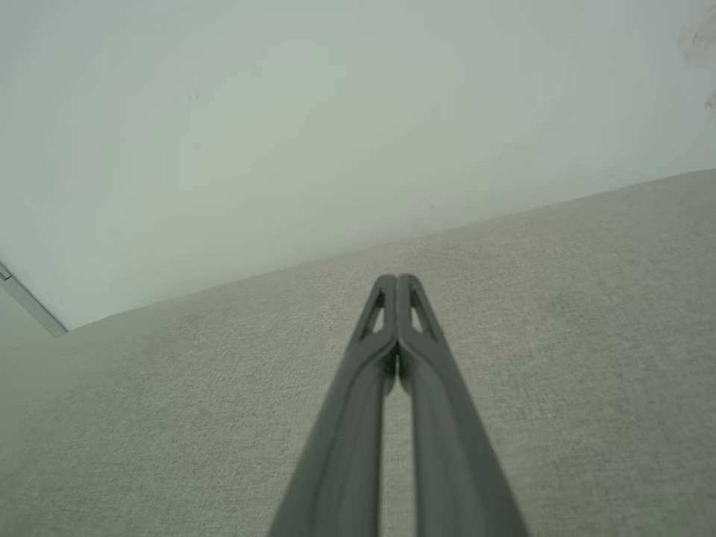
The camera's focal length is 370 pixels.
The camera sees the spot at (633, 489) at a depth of 156 mm.
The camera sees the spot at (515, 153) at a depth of 545 mm.
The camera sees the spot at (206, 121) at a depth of 606 mm.
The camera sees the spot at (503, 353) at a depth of 245 mm.
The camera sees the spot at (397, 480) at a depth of 202 mm.
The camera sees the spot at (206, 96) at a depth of 584 mm.
